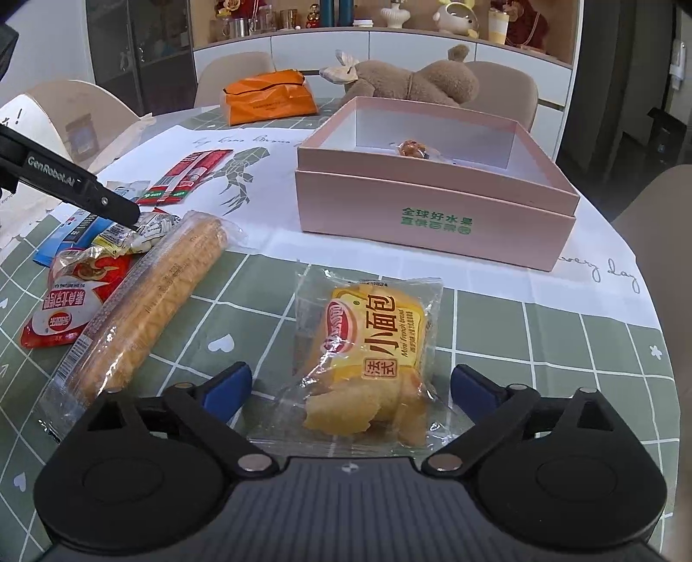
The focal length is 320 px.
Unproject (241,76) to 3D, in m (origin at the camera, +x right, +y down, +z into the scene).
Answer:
(-0.427, -0.853, 1.015)

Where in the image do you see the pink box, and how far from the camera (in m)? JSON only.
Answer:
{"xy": [433, 216], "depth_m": 0.209}

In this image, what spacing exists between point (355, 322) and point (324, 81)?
53.17 inches

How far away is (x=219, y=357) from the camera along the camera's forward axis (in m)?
0.165

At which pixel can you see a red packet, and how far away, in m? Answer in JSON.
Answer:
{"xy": [74, 298], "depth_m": 0.172}

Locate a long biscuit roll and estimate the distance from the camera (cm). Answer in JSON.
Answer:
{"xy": [160, 298], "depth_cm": 16.0}

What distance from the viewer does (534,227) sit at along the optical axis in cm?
19.3

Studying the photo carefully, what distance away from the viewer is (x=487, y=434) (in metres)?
0.064

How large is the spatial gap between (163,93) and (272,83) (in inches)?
53.45

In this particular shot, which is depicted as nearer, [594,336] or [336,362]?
[336,362]

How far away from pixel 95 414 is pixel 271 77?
1.874ft

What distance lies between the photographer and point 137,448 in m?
0.053

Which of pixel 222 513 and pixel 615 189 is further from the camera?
pixel 615 189

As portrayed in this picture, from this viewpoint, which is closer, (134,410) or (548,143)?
(134,410)

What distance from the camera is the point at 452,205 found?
19.9cm

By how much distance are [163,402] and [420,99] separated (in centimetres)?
50.8

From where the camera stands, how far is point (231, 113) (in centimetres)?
46.3

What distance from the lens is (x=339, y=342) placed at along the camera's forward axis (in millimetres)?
116

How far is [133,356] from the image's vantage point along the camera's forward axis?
0.141 m

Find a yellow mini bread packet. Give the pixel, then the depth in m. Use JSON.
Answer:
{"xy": [372, 346], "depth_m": 0.115}

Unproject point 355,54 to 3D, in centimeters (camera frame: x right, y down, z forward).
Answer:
(2.4, -94.9, 103.2)
